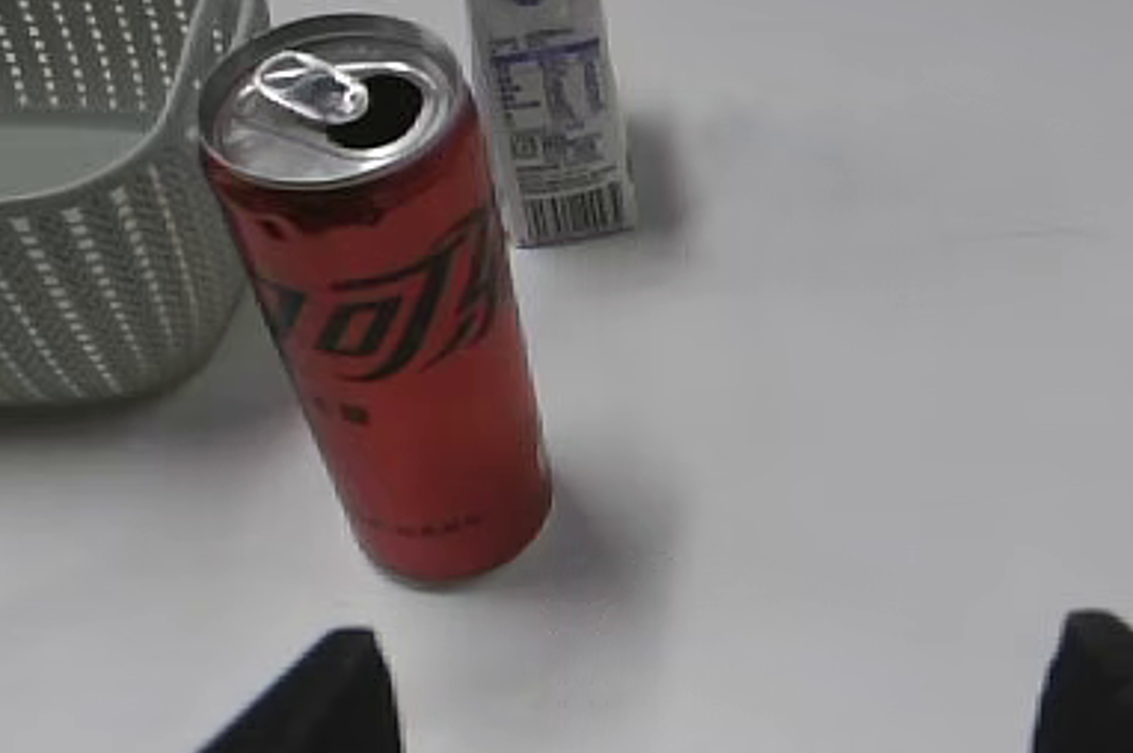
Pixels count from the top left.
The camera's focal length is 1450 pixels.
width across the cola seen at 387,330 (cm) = 5.3
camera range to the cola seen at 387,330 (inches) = 12.1
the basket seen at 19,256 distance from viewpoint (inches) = 14.1
